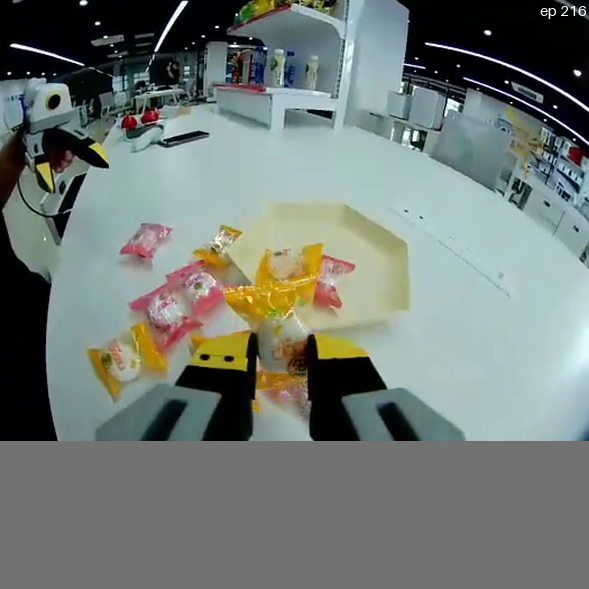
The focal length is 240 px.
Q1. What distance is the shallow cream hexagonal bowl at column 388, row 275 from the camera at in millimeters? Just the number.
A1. 267

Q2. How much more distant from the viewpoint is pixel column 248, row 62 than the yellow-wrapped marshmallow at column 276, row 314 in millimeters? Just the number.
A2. 944

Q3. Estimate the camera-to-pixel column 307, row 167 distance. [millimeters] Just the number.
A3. 557

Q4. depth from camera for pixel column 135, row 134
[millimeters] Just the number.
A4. 673

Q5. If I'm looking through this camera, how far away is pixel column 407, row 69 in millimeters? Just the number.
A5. 4865

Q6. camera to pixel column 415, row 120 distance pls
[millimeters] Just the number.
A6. 2101

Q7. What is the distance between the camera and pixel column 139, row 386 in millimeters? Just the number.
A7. 128

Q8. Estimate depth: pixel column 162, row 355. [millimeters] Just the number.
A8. 154

